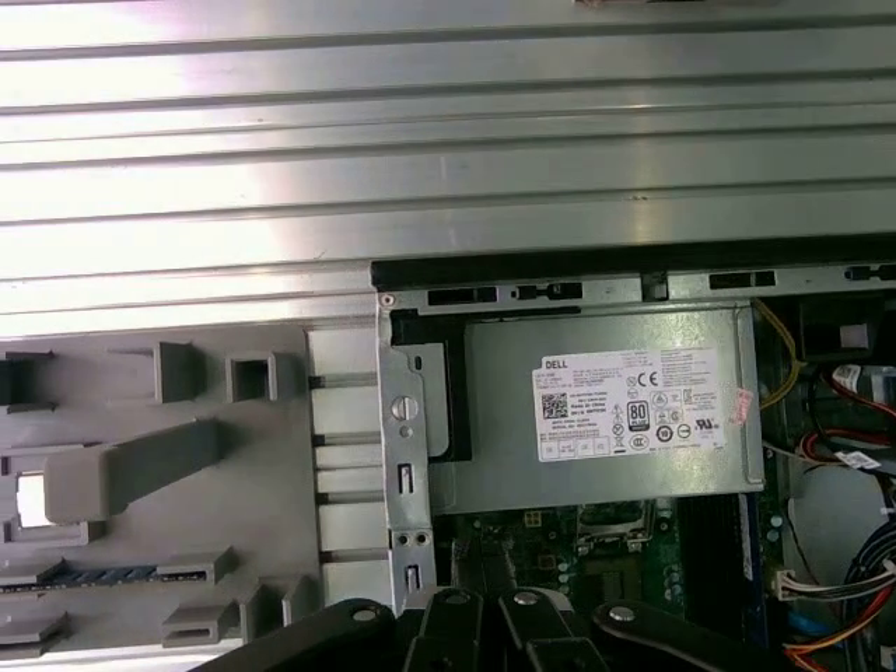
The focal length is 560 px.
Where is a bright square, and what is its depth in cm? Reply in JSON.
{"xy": [30, 499], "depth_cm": 35.2}
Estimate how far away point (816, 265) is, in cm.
21.9
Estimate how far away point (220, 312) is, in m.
0.379
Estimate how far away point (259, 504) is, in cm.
36.9
